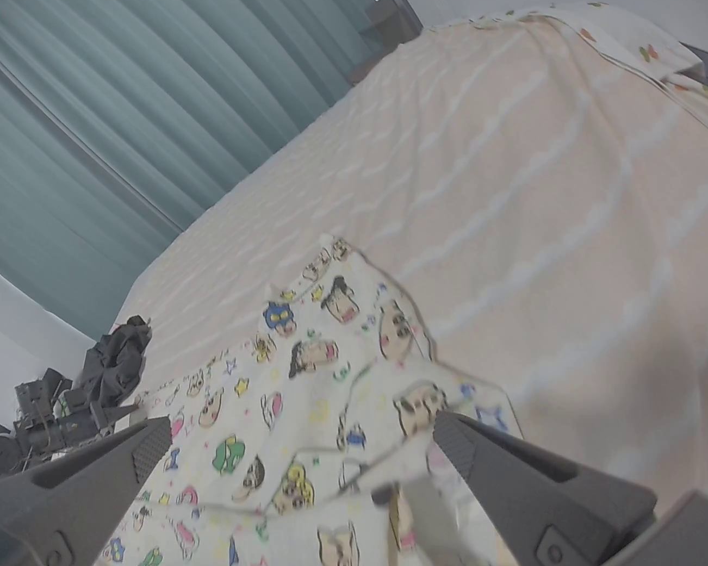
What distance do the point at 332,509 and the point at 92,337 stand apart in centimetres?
295.6

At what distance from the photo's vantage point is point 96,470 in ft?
0.132

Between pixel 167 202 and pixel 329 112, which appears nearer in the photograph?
pixel 329 112

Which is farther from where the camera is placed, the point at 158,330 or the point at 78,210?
the point at 78,210

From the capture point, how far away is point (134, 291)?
120.3cm

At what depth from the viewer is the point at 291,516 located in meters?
0.169

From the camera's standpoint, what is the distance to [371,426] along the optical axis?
205 mm

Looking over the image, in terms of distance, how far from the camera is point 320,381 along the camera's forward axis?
0.887ft

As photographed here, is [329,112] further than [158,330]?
Yes

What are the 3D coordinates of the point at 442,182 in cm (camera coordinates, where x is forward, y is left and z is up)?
(33.0, -10.9, 11.9)

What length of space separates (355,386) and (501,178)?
0.813 ft

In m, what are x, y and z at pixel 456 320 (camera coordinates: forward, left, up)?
(0.243, -0.089, -0.032)

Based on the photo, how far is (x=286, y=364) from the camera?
0.304m

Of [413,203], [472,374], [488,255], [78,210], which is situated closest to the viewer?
[472,374]

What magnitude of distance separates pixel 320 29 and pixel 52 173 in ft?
5.933

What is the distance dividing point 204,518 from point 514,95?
0.554m

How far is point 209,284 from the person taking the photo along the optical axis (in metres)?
0.620

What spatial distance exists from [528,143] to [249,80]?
143.8cm

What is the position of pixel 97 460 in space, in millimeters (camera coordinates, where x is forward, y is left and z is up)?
(43, 60, -45)

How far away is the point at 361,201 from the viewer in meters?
0.433

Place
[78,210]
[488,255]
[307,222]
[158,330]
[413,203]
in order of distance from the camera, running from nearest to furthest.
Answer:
[488,255] < [413,203] < [307,222] < [158,330] < [78,210]

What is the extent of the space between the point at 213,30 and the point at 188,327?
4.665 ft

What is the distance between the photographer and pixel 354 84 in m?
1.303
